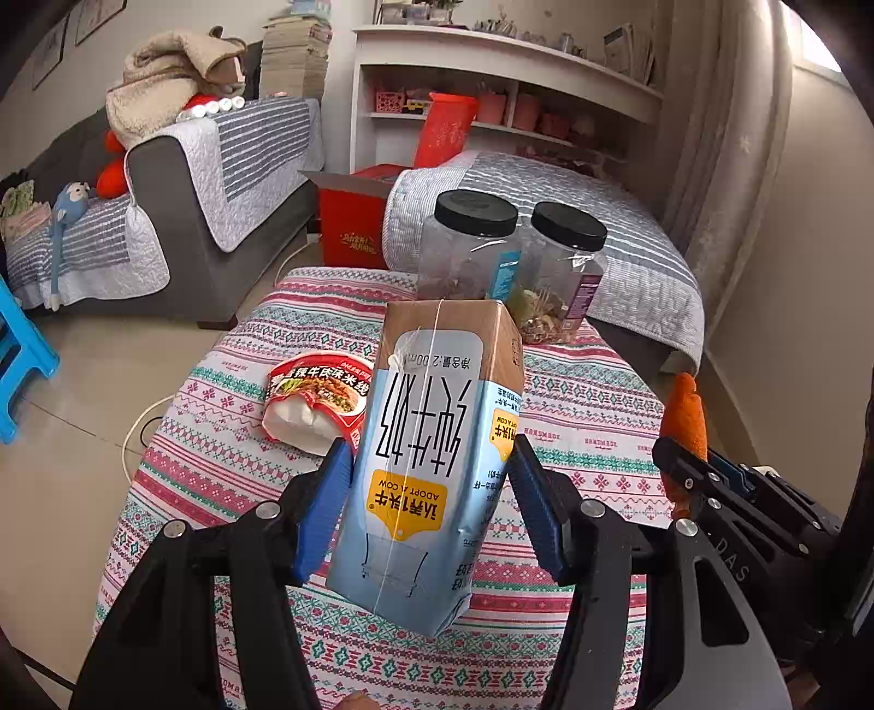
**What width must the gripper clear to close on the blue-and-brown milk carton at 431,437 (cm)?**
5 cm.

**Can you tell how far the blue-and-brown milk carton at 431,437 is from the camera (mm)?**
103 mm.

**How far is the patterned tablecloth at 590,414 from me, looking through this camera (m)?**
0.36 m.

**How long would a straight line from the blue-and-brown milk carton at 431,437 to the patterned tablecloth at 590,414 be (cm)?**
32 cm.

